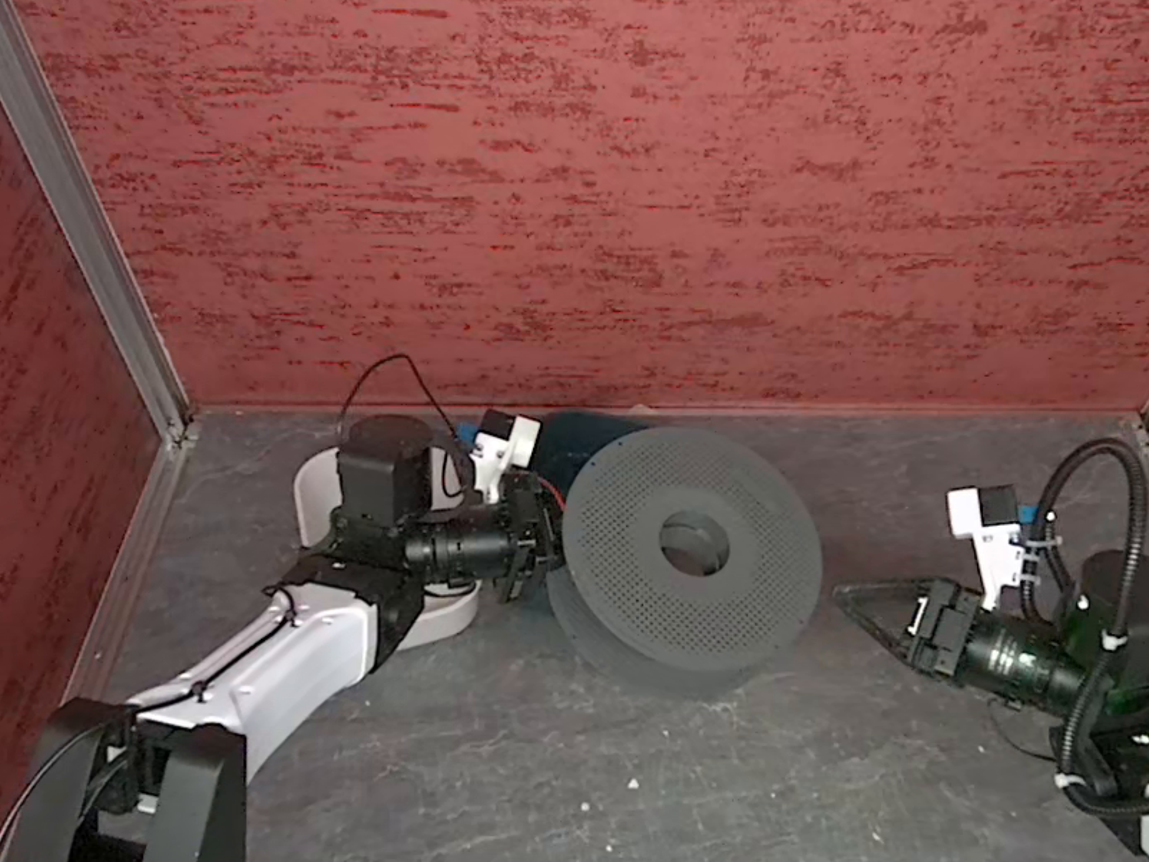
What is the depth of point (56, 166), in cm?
99.7
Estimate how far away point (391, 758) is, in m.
0.963
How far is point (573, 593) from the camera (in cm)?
72.5
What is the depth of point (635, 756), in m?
0.966
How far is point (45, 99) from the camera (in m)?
0.960
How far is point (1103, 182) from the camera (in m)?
1.022
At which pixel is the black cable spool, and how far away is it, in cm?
(686, 576), 74.4 cm
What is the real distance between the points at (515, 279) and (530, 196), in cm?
10.5
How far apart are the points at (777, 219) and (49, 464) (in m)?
0.765
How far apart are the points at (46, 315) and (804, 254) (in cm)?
76.1
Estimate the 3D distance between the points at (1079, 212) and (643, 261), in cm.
44.6
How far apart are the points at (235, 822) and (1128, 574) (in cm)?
50.1
